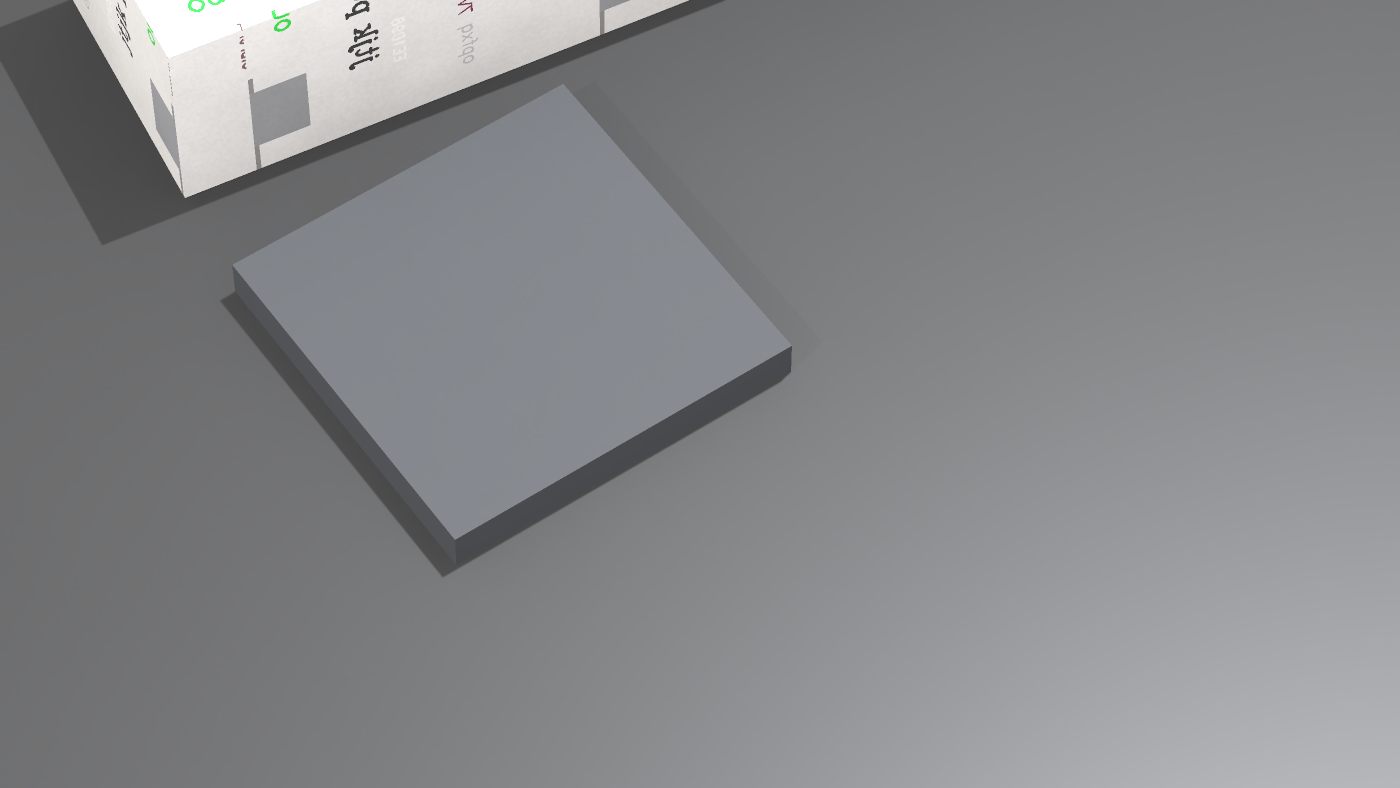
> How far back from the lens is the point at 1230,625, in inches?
33.4 in.
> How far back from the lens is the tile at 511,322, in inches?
34.3 in.
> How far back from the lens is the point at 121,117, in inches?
35.6 in.
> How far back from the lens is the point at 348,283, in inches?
34.5 in.
